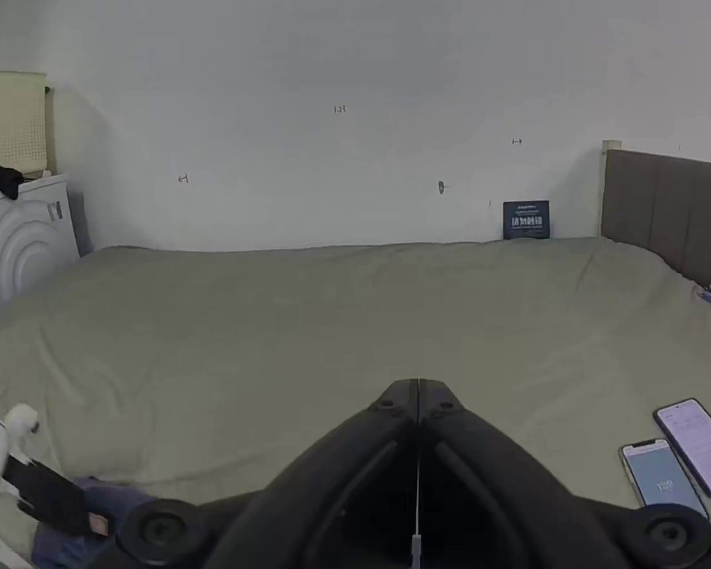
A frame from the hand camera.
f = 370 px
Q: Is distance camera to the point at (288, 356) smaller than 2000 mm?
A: yes
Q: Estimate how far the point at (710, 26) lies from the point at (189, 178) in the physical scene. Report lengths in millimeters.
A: ~2286 mm
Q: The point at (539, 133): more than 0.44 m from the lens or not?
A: yes
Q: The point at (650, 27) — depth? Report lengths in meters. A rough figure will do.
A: ~0.81 m
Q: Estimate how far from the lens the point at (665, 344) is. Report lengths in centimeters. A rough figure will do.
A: ~46 cm
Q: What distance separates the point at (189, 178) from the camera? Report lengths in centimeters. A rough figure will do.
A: ~129 cm
